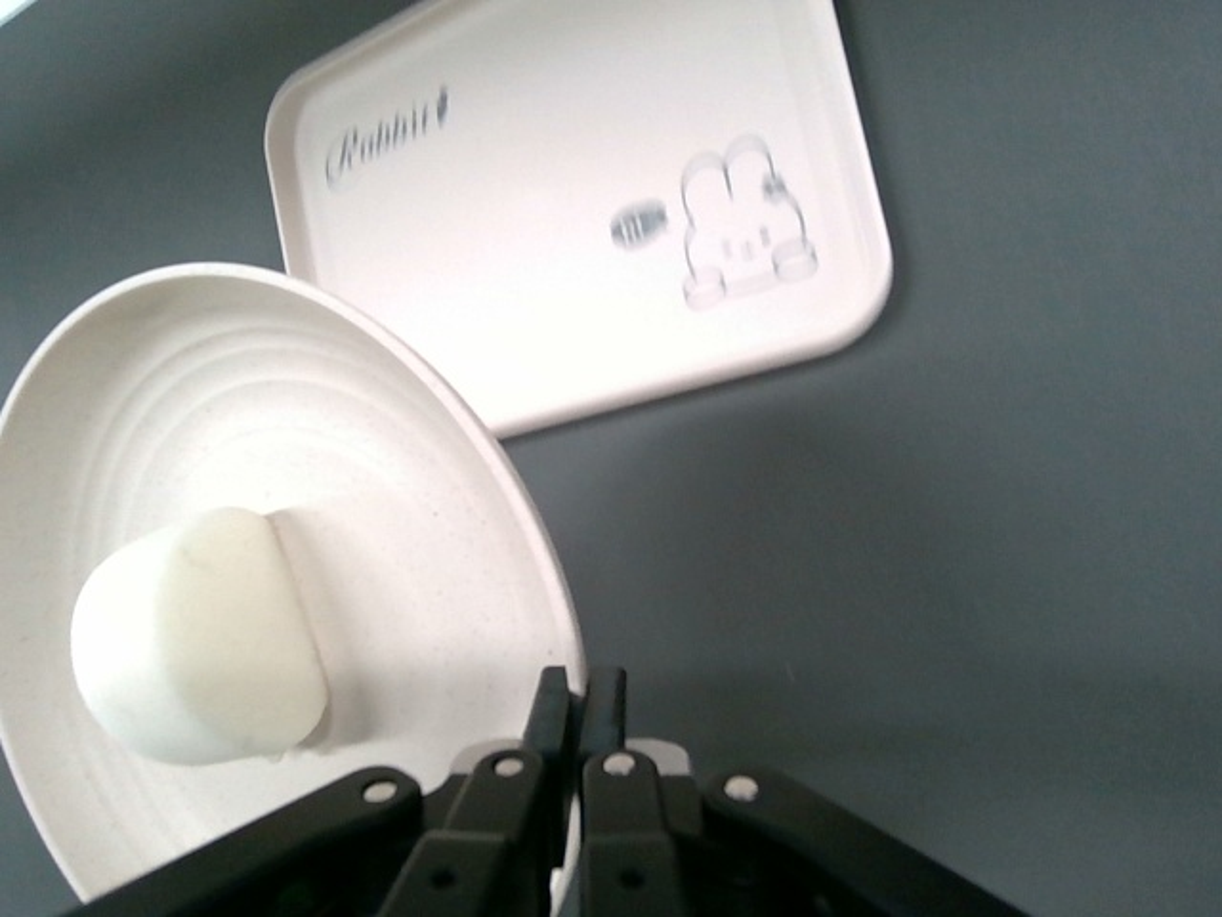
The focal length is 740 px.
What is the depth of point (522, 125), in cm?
35.5
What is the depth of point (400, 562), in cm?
17.9
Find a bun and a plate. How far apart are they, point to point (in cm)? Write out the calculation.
Bun: at (191, 640), depth ≈ 15.8 cm
Plate: at (400, 478), depth ≈ 17.7 cm
Offset across the image ≈ 5.3 cm
Depth offset = 17.7 − 15.8 = 1.9 cm
Total distance = √(offset across the image² + depth offset²) = √(5.3² + 1.9²) = 5.6 cm
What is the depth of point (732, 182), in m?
0.319
